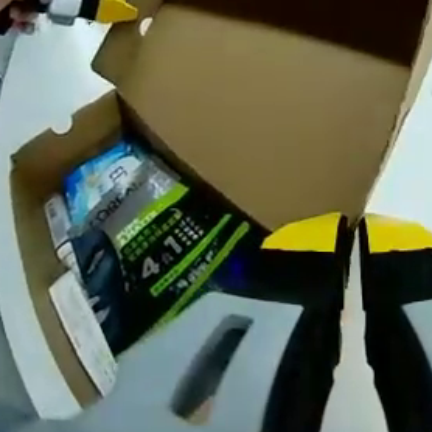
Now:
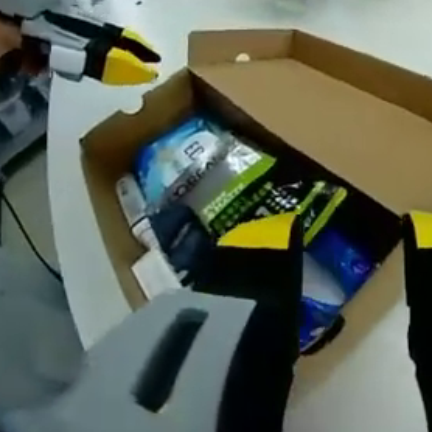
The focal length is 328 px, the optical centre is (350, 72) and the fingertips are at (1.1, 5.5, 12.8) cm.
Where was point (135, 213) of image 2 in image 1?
[61, 236]
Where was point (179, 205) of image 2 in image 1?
[98, 230]
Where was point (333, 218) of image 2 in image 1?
[234, 252]
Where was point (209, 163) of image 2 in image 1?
[128, 189]
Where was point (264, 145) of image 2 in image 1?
[179, 173]
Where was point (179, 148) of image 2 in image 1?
[105, 172]
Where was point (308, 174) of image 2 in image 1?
[216, 206]
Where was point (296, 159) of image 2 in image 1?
[205, 190]
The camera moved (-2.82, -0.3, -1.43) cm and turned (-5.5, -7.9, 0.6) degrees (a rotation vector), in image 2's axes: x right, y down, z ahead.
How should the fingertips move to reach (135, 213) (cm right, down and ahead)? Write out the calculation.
Match in image 1: (61, 236)
Lens distortion: too large to triangulate
Depth ~ 23.7 cm
Right of the camera ~ -20.1 cm
Down from the camera ~ 13.2 cm
From the fingertips = (right, down, depth) - fingertips = (-20.1, 13.2, 23.7) - (1.1, 5.5, 12.8) = (-21.2, 7.7, 10.9) cm
If I closed now, would that point be between the fingertips? no
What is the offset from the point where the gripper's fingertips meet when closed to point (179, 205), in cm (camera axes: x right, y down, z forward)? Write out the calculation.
Match in image 1: (98, 230)
Lens distortion: too large to triangulate
Depth ~ 22.1 cm
Right of the camera ~ -13.7 cm
Down from the camera ~ 10.7 cm
From the fingertips = (right, down, depth) - fingertips = (-13.7, 10.7, 22.1) - (1.1, 5.5, 12.8) = (-14.8, 5.2, 9.3) cm
If I closed now, would that point be between the fingertips? no
